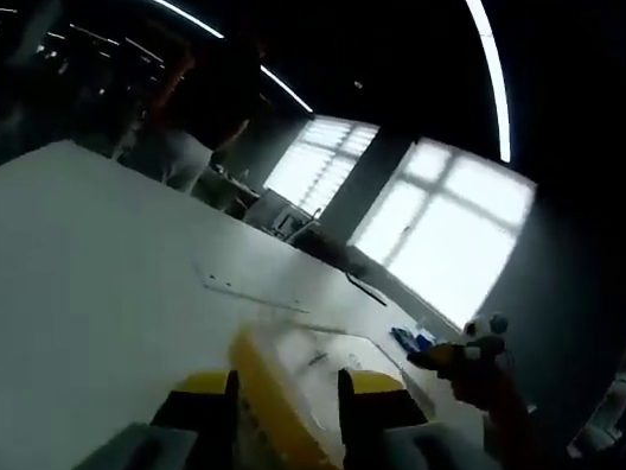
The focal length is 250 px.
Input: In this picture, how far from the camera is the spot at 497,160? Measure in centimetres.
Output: It's roughly 211.1 centimetres from the lens.
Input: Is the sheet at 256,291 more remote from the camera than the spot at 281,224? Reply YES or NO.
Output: NO.
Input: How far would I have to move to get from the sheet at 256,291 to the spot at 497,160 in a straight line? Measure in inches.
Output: Looks like 112.4 inches.
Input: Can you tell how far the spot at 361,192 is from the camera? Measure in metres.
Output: The depth is 3.160 metres.
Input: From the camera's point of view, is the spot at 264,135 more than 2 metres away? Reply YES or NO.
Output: YES.
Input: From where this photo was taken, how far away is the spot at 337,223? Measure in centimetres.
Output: Depth: 323.9 centimetres.
